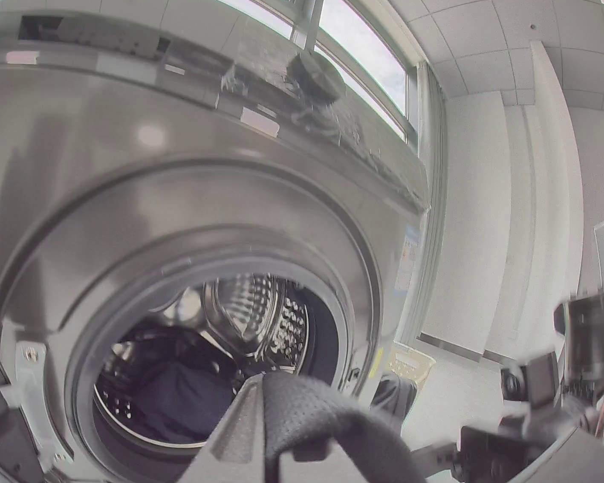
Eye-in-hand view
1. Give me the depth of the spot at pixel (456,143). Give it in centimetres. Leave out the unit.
215.4
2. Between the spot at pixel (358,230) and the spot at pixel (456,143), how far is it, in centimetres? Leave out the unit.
274.9
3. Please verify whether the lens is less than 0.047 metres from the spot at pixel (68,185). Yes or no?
no
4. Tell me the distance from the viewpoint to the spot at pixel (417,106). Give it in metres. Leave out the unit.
1.974
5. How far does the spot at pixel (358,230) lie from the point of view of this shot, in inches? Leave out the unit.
10.1
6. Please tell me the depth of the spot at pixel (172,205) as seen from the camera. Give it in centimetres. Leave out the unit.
13.6
